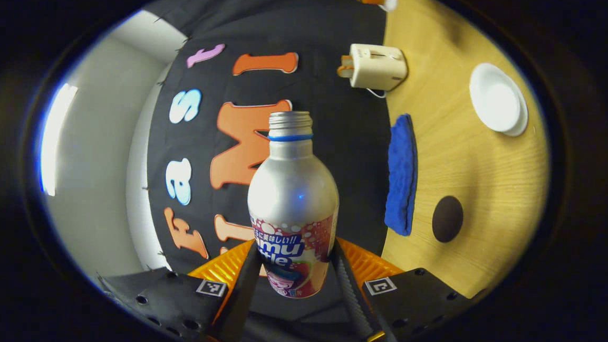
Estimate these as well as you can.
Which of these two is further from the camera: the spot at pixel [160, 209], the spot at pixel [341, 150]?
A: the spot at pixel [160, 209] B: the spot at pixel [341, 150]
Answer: A
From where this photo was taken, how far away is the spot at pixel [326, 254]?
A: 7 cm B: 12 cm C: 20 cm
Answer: B
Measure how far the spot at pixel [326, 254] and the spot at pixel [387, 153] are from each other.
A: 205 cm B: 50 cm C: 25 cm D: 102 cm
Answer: B
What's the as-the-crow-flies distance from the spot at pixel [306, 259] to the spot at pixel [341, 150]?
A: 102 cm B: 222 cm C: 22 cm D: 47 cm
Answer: D
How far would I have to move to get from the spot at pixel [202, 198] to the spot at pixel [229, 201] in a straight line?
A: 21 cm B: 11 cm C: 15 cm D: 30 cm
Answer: C
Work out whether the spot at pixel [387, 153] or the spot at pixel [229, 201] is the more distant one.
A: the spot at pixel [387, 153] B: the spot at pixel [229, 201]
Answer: B
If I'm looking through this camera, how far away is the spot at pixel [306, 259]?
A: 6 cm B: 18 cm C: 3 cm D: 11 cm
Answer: D
